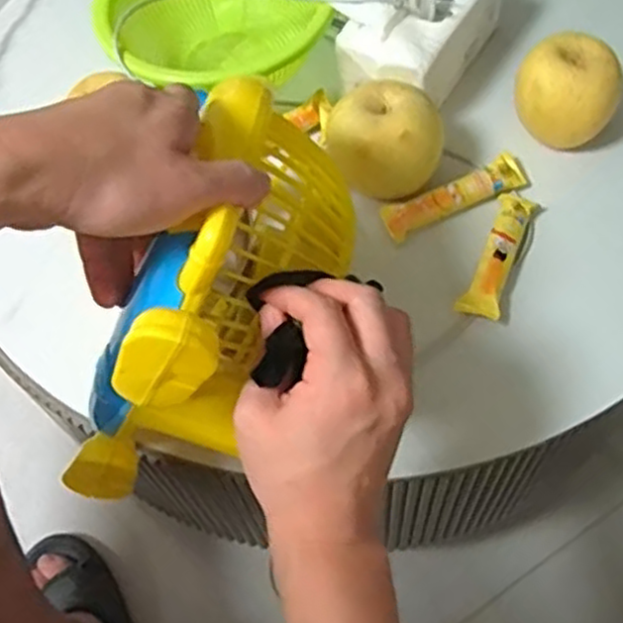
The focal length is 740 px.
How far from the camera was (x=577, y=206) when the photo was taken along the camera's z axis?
2.144ft

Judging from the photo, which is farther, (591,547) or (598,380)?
(591,547)

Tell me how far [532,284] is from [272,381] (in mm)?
315

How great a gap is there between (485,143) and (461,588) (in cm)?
47.8

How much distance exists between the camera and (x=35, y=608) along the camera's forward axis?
60.5 cm

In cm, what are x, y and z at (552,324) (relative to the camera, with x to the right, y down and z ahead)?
(19.5, 1.1, 59.1)

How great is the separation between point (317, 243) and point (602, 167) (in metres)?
0.351

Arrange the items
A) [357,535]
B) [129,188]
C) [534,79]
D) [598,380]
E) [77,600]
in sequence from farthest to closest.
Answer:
[77,600]
[534,79]
[598,380]
[357,535]
[129,188]

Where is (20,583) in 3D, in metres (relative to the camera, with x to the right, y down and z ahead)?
(-0.235, 0.220, 0.595)

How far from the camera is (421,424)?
0.546 metres

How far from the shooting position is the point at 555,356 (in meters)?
0.575

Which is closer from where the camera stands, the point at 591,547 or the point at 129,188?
the point at 129,188

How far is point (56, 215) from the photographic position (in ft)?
1.025

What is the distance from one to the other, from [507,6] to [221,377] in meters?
0.560

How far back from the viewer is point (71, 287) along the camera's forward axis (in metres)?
0.667

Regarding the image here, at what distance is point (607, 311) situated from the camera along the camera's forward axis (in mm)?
594

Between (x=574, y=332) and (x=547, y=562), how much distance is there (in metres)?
0.344

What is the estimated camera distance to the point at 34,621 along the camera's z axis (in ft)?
1.988

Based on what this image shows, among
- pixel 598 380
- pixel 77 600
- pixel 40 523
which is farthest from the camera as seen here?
pixel 40 523

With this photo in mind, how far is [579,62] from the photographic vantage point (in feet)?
2.031

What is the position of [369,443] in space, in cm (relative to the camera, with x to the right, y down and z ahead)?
(2.9, 6.5, 35.9)

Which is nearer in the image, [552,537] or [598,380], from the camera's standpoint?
[598,380]

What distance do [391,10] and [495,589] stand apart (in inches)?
23.74
